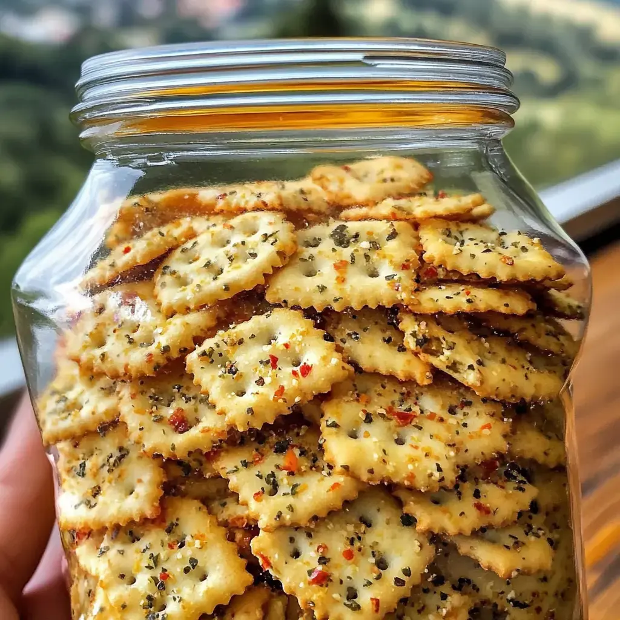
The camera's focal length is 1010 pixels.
| the jar rim seen at (291,75) distance to camera | 7.9 inches. |
| the spot at pixel (162,347) observed depth | 7.6 inches. |
| the jar rim seen at (291,75) distance from the cracker seen at (408,430) | 2.9 inches. |
| measured depth of the cracker seen at (408,430) | 7.5 inches. |
| depth at the spot at pixel (97,390) | 8.2 inches. |
| viewer distance to the spot at pixel (184,313) | 7.8 inches. |
